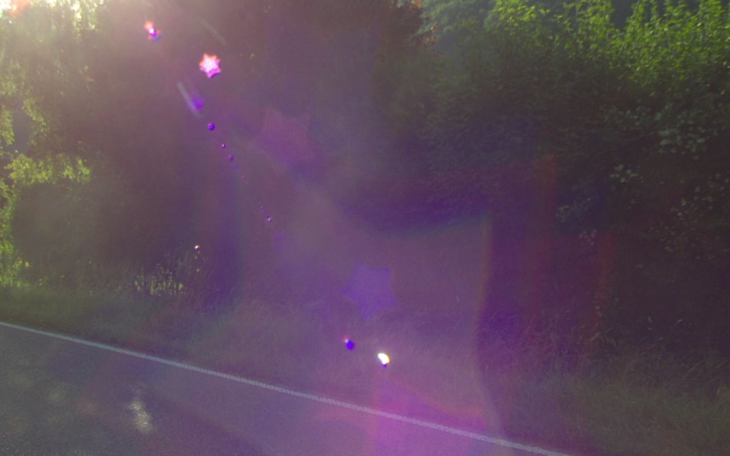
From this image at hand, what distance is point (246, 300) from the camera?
470 inches

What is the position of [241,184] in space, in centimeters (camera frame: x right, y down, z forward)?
(-199, -67, 1091)

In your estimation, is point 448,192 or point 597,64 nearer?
point 597,64

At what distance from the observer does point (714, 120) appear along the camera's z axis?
25.2 feet

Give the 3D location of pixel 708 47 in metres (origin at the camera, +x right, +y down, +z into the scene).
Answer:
(3.47, -1.83, 7.68)

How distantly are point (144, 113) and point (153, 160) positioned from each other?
2.53ft

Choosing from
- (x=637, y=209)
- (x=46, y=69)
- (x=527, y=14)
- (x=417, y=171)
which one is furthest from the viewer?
(x=46, y=69)

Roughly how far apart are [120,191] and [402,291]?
4.65m

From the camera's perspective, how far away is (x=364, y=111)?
10551 millimetres

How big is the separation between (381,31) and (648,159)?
4.95 m

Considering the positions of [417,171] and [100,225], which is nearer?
[417,171]

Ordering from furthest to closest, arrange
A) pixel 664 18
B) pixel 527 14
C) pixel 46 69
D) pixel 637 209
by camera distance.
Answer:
pixel 46 69 > pixel 637 209 > pixel 527 14 > pixel 664 18

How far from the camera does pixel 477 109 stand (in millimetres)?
8925

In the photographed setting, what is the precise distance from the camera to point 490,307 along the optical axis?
9895 mm

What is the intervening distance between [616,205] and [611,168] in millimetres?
427

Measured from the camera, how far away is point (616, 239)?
879 centimetres

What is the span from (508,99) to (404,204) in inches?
81.5

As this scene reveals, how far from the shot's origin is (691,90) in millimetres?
7876

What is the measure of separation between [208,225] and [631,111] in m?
6.55

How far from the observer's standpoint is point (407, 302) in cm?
1048

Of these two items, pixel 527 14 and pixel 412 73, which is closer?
pixel 527 14

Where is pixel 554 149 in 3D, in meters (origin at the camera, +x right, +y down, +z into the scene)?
(2.17, -0.91, 8.51)

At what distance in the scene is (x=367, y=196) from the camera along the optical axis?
1042cm
